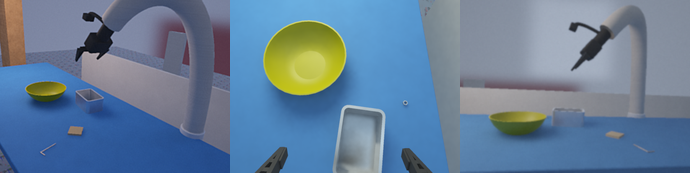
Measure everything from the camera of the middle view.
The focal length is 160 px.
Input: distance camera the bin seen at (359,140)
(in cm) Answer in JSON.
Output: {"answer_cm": 34.9}
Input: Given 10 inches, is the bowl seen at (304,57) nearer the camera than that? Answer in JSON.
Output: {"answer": false}
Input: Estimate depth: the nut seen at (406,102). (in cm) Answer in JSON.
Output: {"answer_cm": 37.2}
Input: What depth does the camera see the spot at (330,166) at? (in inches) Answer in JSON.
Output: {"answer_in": 13.3}
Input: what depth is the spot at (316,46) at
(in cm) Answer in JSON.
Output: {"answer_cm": 41.6}
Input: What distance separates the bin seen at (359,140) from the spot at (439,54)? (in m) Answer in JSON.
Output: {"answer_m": 0.842}
